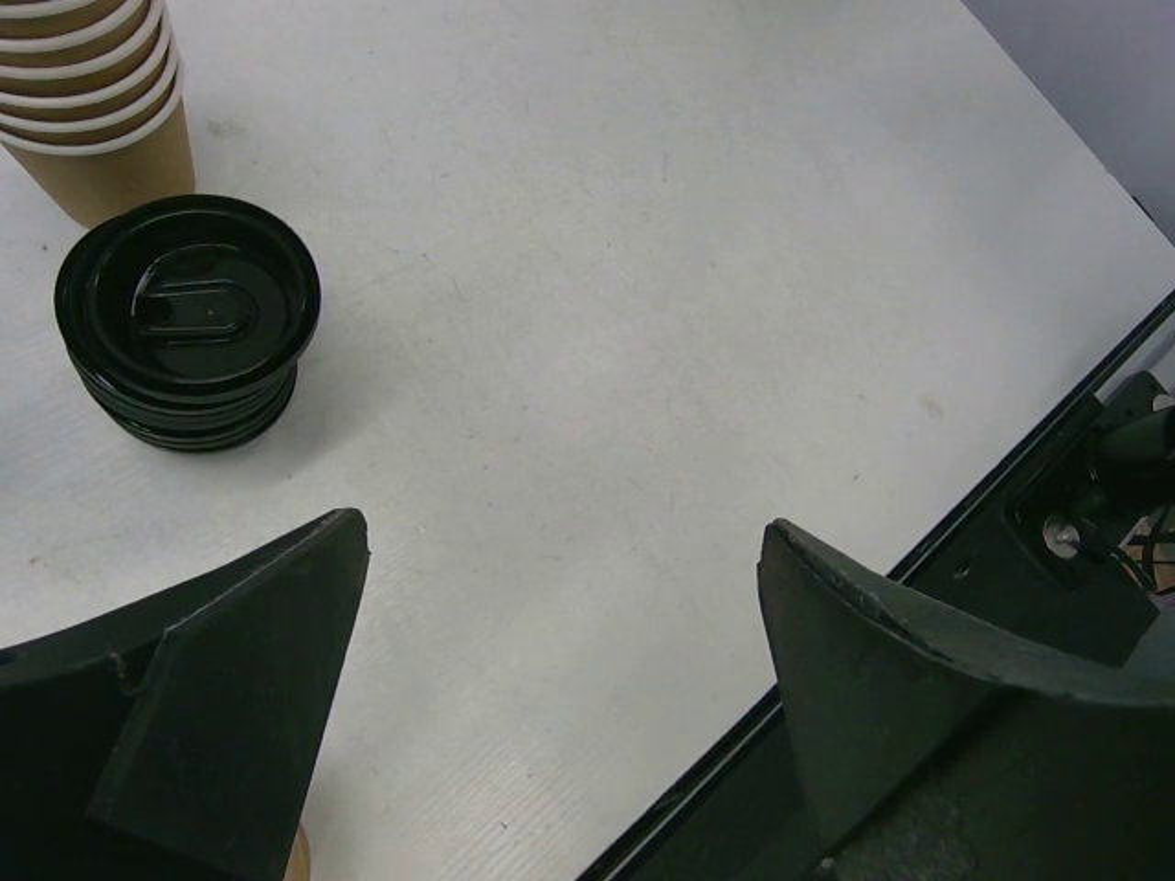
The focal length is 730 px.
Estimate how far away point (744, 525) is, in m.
0.422
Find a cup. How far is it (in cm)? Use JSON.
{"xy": [92, 74], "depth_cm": 26.8}
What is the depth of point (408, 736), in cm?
34.1
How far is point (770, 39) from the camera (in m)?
0.554
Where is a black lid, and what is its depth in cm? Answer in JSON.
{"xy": [190, 301], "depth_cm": 29.4}
